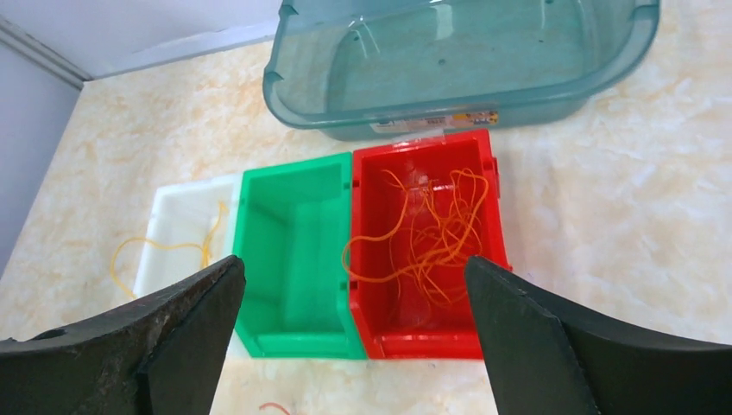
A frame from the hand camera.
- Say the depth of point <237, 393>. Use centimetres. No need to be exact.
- 39 centimeters
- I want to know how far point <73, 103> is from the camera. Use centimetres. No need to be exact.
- 75 centimeters
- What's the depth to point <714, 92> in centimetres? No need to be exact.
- 33 centimeters
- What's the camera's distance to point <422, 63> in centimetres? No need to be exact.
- 45 centimeters
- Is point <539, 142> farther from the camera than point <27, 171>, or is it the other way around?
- point <27, 171>
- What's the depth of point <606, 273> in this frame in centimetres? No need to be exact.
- 31 centimeters
